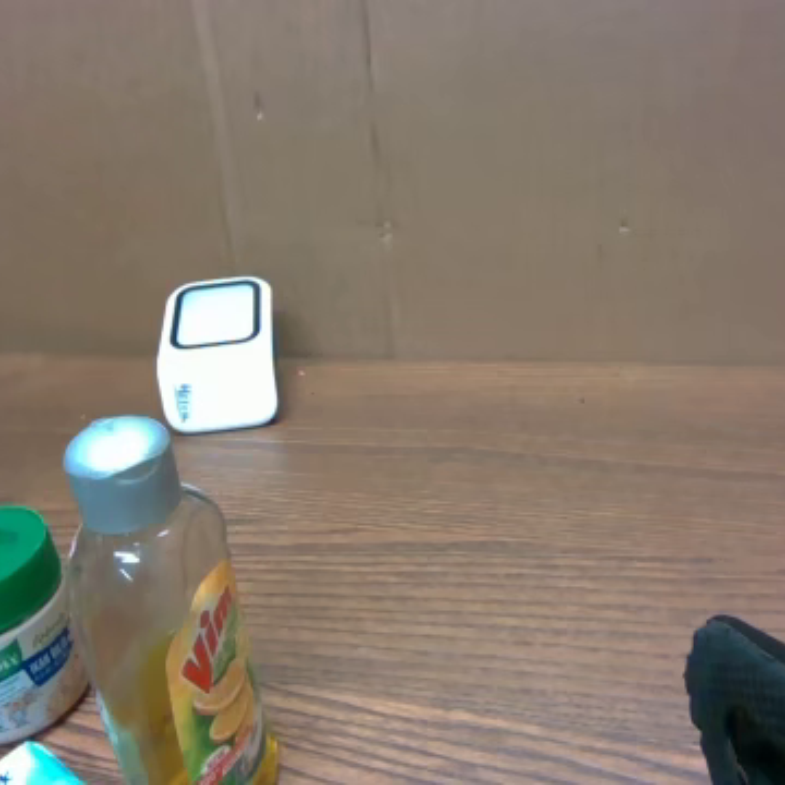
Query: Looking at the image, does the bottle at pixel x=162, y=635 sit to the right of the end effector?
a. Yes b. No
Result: b
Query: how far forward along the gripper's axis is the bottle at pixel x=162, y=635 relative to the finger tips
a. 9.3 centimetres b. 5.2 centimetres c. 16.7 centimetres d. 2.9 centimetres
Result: a
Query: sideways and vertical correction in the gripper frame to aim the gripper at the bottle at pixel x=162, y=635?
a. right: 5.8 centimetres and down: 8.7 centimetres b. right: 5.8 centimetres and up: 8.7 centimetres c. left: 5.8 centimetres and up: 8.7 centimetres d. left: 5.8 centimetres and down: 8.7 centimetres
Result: d
